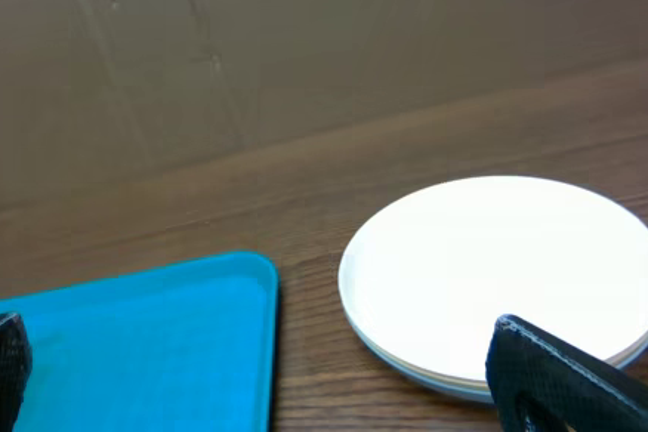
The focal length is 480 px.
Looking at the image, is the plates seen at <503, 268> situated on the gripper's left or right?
right
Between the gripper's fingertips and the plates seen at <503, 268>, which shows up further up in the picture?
the plates seen at <503, 268>
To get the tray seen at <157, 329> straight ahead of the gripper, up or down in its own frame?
down
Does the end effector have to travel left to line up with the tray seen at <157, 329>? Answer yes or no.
yes
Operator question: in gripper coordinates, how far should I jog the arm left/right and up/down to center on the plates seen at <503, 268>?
right 16.5 centimetres and down 12.6 centimetres
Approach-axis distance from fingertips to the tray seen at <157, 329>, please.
22.3 centimetres
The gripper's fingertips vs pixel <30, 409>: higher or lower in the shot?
higher
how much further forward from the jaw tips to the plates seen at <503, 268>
19.2 centimetres
